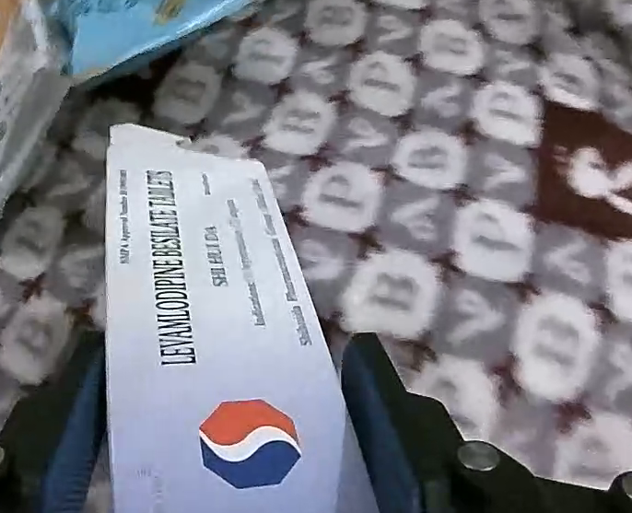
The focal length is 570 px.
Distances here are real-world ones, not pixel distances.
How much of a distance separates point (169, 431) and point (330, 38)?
0.174m

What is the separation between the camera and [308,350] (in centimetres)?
10.7

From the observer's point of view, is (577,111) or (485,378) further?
(577,111)

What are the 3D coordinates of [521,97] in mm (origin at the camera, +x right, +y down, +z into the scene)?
(77, -56, 193)

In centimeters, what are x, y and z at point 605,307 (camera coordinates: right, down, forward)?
(8.3, 1.6, 14.7)

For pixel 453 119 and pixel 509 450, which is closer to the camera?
pixel 509 450

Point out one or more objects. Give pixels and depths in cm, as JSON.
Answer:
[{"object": "tablet box", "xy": [215, 287], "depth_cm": 11.2}, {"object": "patterned bed blanket", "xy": [537, 195], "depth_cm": 17.1}]

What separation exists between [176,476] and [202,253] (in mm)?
51

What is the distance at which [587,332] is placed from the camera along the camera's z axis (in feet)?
0.472

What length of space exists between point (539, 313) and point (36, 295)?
152 mm

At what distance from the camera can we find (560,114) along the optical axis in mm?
189

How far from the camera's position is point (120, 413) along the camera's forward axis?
8.8cm

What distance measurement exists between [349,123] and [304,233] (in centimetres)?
4.8

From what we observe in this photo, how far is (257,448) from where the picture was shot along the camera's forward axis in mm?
90

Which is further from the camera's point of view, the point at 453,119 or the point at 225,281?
the point at 453,119

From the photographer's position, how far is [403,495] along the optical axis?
0.078m

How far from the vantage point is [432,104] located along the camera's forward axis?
0.195m

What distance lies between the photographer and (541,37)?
20.5 centimetres
